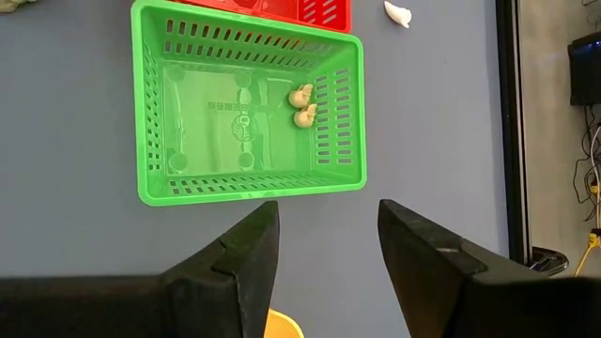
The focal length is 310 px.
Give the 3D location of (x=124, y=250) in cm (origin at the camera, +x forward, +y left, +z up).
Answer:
(20.6, 11.8, -5.6)

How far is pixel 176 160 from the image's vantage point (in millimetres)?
220

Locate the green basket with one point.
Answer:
(246, 112)

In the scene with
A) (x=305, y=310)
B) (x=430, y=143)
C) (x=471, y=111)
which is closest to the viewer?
(x=305, y=310)

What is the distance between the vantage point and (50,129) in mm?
189

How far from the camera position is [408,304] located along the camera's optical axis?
84 millimetres

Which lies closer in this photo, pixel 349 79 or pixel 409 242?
pixel 409 242

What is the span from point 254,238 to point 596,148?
10.906ft

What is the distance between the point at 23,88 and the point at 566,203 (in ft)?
9.55

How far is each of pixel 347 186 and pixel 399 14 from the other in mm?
206

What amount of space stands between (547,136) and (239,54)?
2.56 m

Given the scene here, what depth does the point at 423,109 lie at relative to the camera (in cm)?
33.6

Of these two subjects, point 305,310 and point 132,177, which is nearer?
point 132,177

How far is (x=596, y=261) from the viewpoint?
7.657 feet

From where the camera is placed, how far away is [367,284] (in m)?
0.30

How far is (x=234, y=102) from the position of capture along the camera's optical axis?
0.24 m

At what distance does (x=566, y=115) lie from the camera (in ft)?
7.26

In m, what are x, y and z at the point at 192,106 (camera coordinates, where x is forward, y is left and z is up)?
(0.226, 0.078, 0.046)
